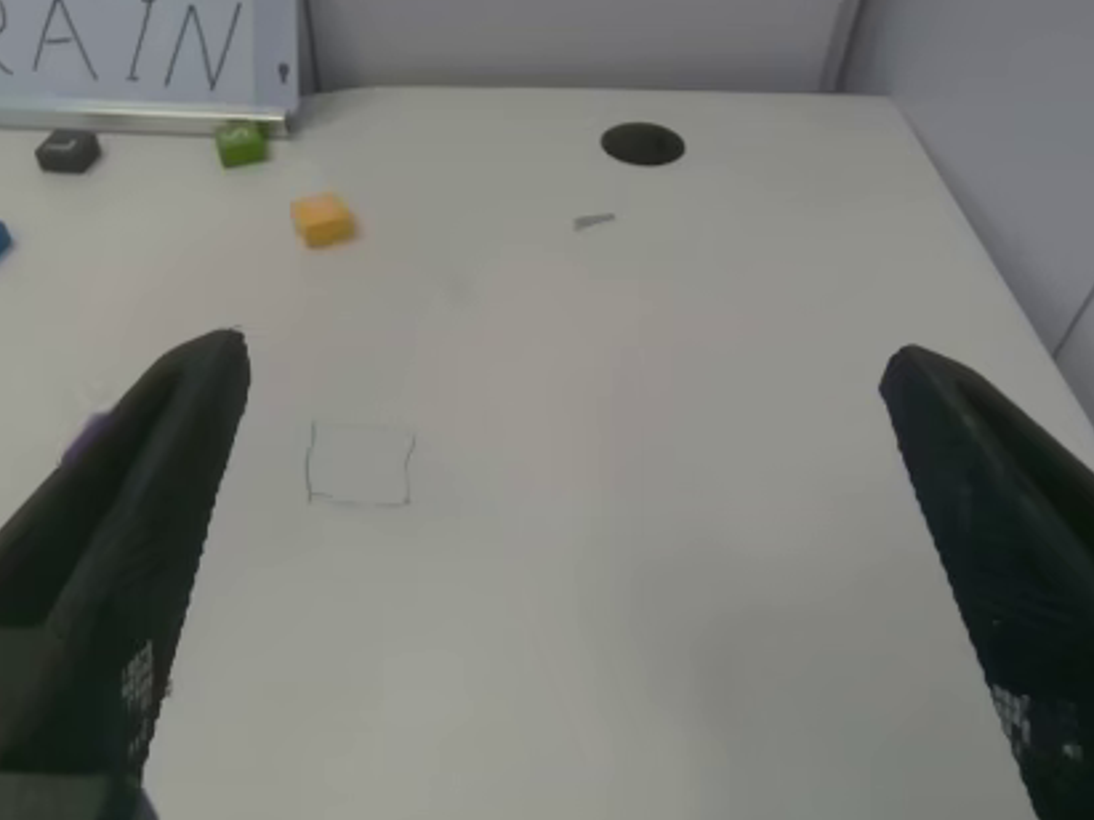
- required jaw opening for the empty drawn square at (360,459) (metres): 0.048
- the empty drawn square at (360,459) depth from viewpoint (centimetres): 40.6
